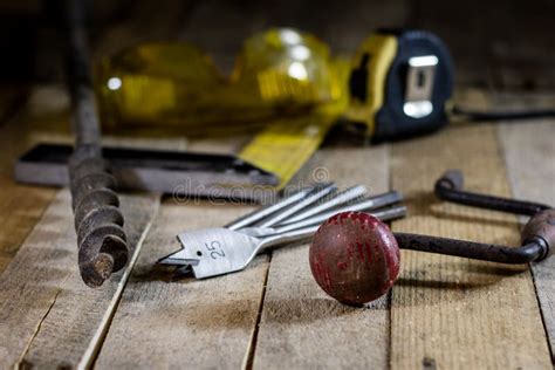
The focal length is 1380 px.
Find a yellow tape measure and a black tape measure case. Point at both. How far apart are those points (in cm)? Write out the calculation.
Yellow tape measure: at (287, 145), depth ~ 76.0 cm
Black tape measure case: at (401, 84), depth ~ 76.5 cm
Gap in the image plane ~ 7.2 cm
Depth gap = 76.5 - 76.0 = 0.5 cm
Straight-line distance = sqrt(gap in the image plane**2 + depth gap**2) = sqrt(7.2**2 + 0.5**2) = 7.2 cm
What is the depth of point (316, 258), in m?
0.587
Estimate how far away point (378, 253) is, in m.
0.579
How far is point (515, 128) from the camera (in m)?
0.806
